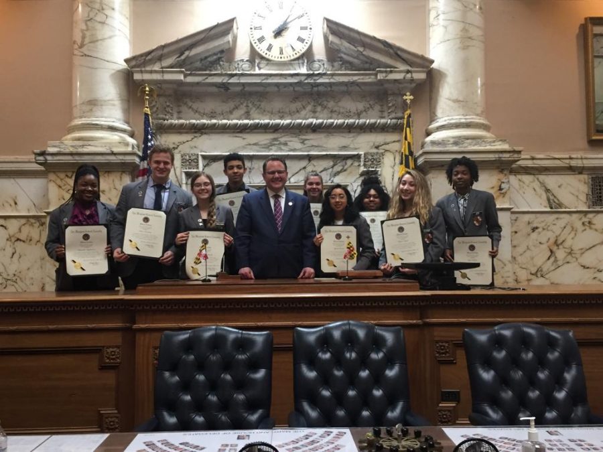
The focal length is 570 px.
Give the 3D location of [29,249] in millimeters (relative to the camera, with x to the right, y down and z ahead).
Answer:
(-3237, 279, 6773)

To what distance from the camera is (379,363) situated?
272 cm

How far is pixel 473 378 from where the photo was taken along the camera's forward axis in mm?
2666

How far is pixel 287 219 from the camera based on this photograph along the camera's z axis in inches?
178

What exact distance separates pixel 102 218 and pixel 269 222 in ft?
4.44

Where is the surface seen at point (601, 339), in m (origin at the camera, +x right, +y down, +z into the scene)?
(1.87, 0.71, 3.55)

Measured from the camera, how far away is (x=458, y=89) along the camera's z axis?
22.4ft

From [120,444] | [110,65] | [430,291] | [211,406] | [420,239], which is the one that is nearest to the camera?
[120,444]

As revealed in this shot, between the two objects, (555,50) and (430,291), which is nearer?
(430,291)

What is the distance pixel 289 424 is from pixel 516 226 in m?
5.16

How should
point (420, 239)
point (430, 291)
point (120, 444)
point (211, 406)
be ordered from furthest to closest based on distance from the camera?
point (420, 239) > point (430, 291) > point (211, 406) > point (120, 444)

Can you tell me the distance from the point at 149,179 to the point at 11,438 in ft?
9.67

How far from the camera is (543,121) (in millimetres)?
7168

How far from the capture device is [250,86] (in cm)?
692

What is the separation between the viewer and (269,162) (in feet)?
15.0

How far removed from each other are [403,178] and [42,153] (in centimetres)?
407

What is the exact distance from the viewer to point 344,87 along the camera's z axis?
7.00 meters

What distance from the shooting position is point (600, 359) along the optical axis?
3527 mm

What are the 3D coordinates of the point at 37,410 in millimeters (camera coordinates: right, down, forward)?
(-1539, 1079, 3326)

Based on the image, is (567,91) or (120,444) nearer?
(120,444)

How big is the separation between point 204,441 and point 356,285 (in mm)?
1760

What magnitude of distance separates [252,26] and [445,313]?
4.90m

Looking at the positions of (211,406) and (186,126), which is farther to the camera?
(186,126)
